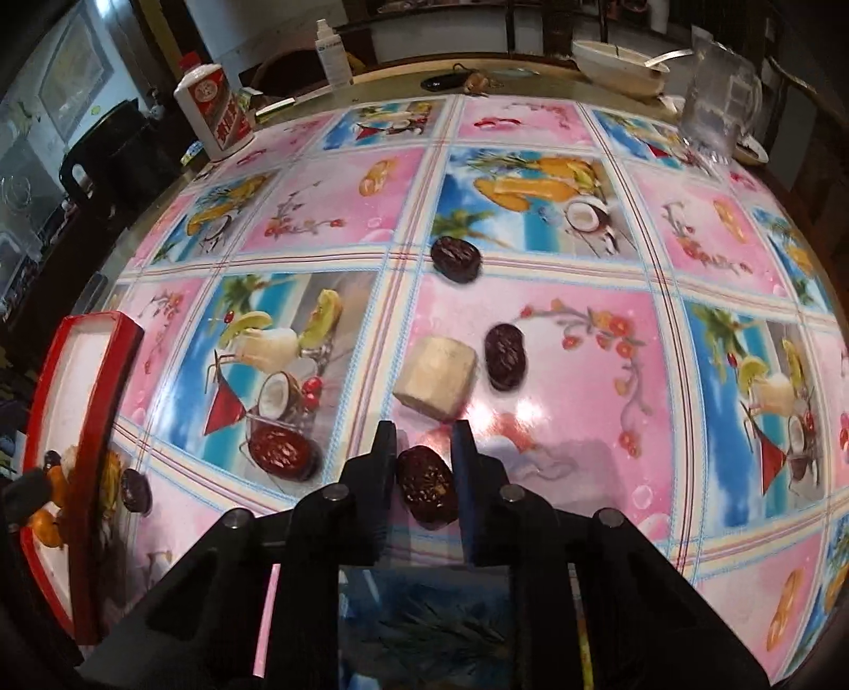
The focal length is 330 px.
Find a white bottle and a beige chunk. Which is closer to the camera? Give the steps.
White bottle: pixel (210, 125), depth ≈ 29.3 cm
Beige chunk: pixel (434, 381), depth ≈ 11.5 cm
Comparison: 11.5 < 29.3
Closer: beige chunk
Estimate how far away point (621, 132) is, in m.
0.231
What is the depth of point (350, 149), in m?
0.263
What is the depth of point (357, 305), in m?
0.167
